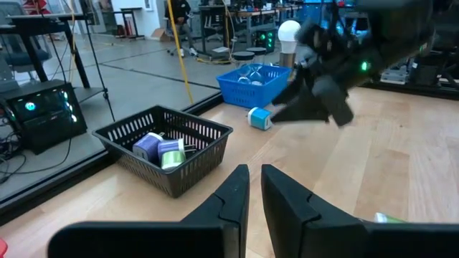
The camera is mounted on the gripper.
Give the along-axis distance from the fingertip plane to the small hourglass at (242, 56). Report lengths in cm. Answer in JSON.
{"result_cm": 40.4}

